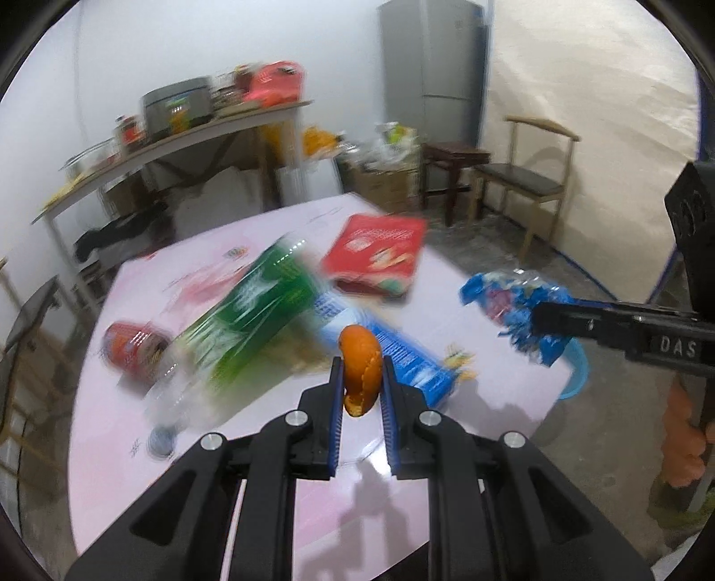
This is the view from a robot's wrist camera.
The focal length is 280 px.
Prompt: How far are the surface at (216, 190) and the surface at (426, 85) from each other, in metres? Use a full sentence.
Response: Measured point to point, the surface at (216, 190) and the surface at (426, 85) are 1.474 m apart.

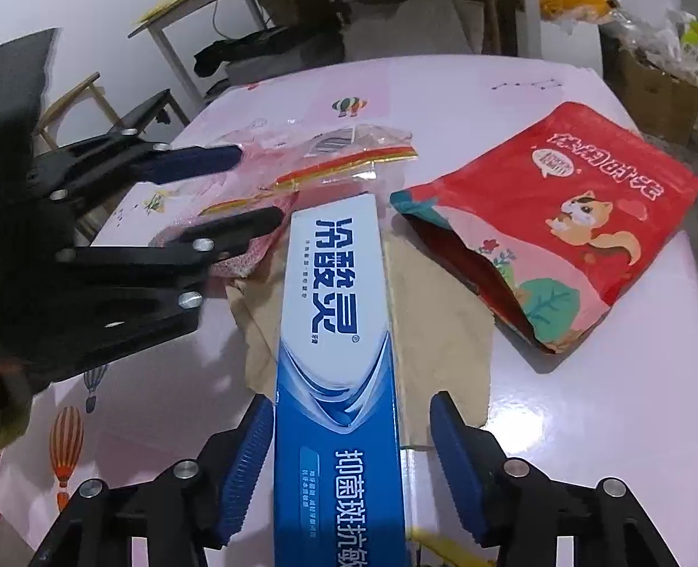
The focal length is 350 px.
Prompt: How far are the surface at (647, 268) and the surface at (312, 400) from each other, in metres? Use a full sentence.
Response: Measured point to point, the surface at (647, 268) and the surface at (312, 400) are 0.199 m apart.

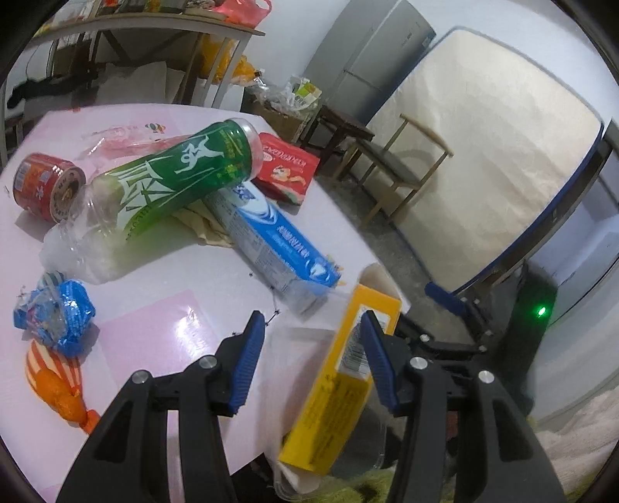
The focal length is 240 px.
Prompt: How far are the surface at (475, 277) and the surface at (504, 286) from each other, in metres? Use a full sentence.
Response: Measured point to point, the surface at (475, 277) and the surface at (504, 286) are 2.198 m apart.

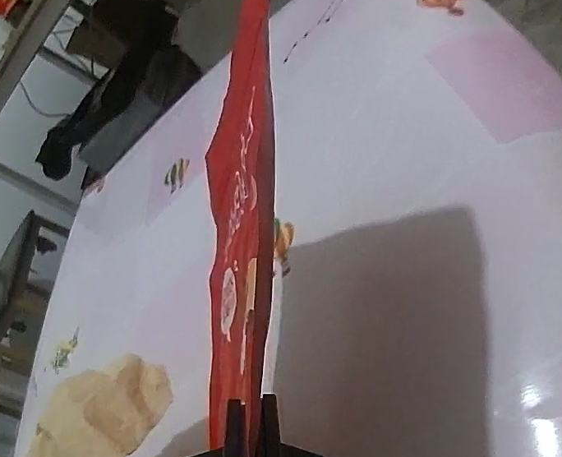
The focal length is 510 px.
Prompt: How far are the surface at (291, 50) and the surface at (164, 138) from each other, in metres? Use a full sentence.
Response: Measured point to point, the surface at (291, 50) and the surface at (164, 138) are 0.208 m apart.

